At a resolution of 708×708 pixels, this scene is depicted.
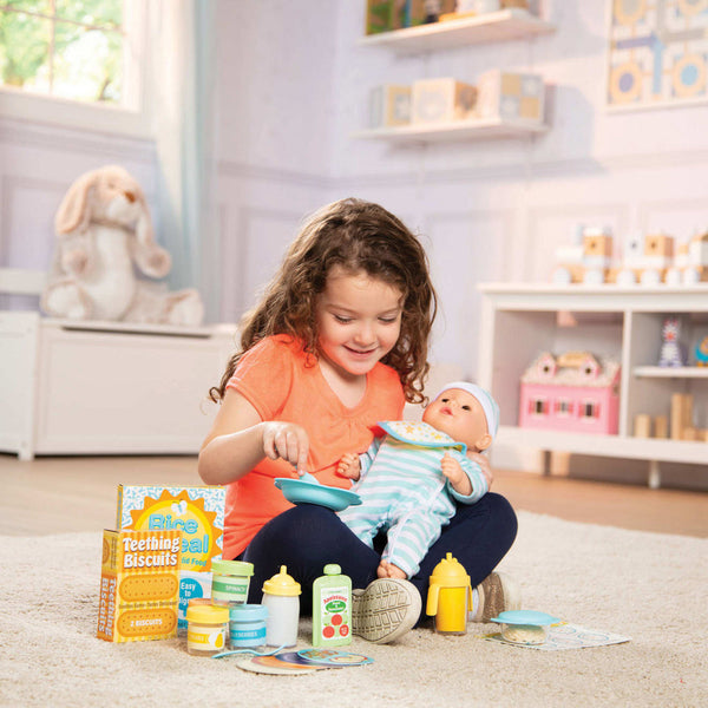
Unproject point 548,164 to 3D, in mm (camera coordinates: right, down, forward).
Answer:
(707, -690, 3895)

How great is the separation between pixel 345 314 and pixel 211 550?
33cm

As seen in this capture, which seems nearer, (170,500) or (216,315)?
(170,500)

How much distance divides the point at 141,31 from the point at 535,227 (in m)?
1.70

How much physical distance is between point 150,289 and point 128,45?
0.98m

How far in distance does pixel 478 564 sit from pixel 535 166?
2796 mm

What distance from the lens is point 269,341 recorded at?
1.38 meters

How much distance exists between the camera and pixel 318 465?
1353 millimetres

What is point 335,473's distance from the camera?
4.46 feet

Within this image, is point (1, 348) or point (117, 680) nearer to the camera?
point (117, 680)

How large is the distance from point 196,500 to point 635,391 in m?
2.36

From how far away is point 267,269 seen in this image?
4.47 metres

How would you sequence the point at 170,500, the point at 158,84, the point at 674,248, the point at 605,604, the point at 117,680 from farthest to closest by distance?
the point at 158,84, the point at 674,248, the point at 605,604, the point at 170,500, the point at 117,680

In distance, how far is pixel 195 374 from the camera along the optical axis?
3.76 m

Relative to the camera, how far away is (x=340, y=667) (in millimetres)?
1100

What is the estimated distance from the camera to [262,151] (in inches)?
178

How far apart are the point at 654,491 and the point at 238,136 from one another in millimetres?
2230

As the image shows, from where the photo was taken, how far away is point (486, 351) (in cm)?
363

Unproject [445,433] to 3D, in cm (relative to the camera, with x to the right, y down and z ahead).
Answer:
(12, 10, 140)

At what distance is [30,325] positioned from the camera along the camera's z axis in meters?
3.39

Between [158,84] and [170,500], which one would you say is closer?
[170,500]

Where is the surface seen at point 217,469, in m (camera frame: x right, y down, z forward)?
(-0.16, 0.14, 1.26)

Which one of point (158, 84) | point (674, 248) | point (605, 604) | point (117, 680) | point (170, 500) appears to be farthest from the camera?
point (158, 84)
